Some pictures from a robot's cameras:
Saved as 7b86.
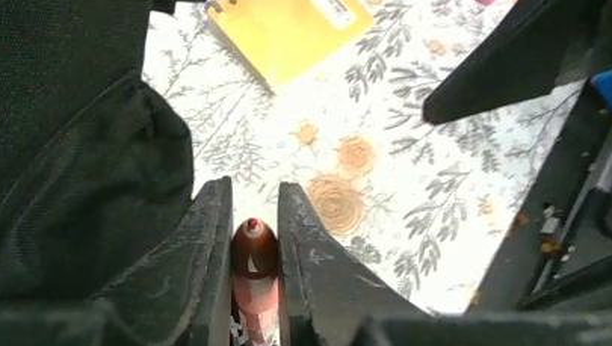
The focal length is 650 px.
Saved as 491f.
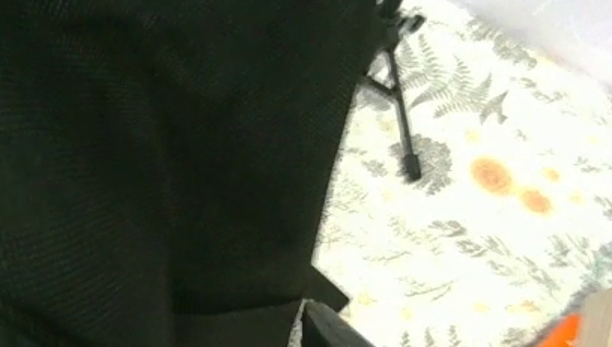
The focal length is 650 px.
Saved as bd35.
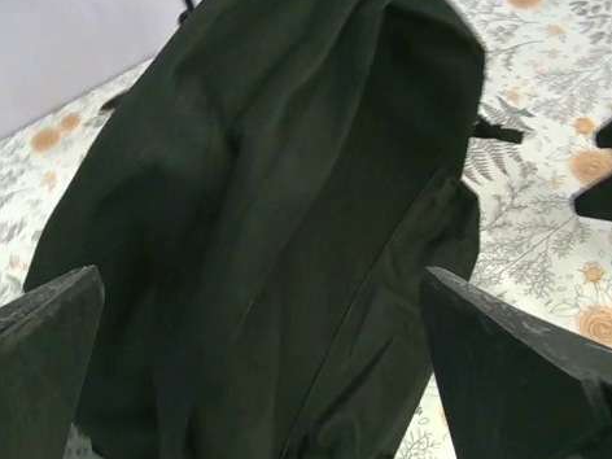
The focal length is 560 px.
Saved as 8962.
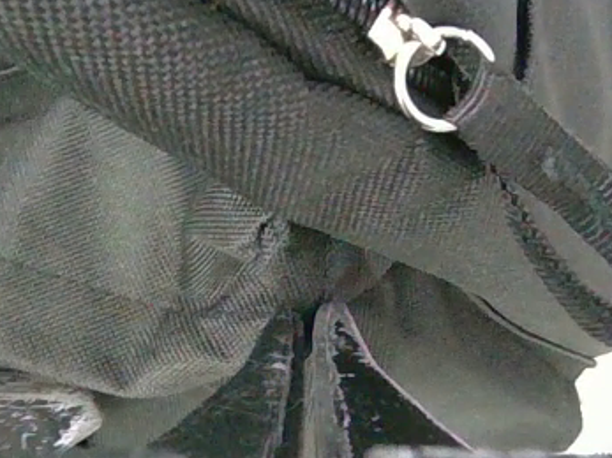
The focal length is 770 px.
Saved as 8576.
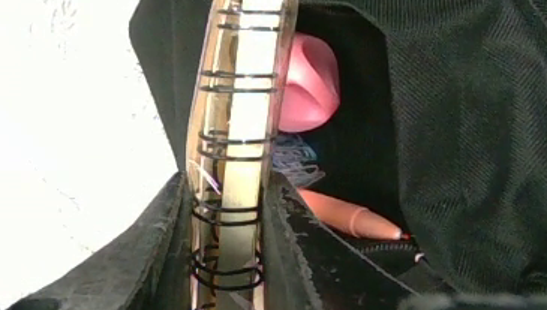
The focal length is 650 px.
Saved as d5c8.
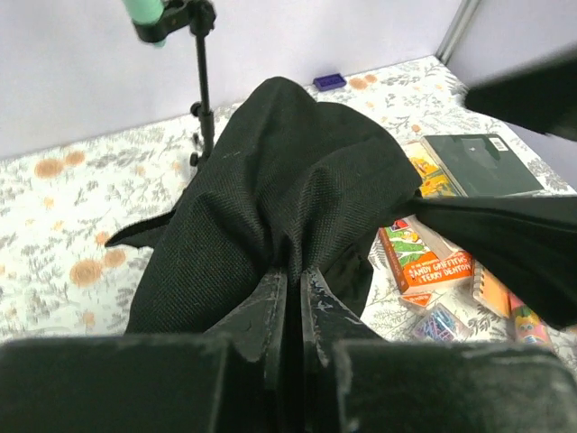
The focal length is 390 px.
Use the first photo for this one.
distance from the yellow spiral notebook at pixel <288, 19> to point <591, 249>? ~270 mm
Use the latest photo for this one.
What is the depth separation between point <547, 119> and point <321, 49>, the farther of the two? ~557 mm
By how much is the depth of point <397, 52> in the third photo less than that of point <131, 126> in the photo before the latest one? 99 mm
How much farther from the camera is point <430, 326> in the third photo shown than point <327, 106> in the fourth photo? 28 mm
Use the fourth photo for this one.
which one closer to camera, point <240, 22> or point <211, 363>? Point <240, 22>
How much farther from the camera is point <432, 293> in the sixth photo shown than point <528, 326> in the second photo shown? 88 mm
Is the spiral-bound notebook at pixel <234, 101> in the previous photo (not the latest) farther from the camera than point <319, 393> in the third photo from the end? Yes
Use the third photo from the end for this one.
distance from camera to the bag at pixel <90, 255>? ~166 mm
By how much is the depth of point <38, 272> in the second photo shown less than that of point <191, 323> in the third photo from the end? 68 mm
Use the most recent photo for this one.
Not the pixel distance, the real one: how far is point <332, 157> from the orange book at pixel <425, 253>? ~487 mm
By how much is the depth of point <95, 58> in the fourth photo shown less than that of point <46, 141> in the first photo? 108 mm
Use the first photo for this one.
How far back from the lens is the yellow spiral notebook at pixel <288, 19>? ~474 mm
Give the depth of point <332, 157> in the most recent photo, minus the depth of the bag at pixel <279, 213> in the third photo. -33 mm
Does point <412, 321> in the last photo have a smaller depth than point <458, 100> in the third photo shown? No
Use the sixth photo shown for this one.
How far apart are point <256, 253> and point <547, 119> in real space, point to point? ~169 mm
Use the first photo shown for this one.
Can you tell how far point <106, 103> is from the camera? ~230 mm
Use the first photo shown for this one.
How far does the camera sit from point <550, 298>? ~197 mm
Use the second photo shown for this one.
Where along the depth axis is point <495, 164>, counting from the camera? ~582 mm
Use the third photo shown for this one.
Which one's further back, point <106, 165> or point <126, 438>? Point <126, 438>
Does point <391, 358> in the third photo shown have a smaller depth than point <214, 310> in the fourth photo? No
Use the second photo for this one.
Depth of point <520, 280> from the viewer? ~518 mm
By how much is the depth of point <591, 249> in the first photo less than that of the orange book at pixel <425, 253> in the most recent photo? 117 mm
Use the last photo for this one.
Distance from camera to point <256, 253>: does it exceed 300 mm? No
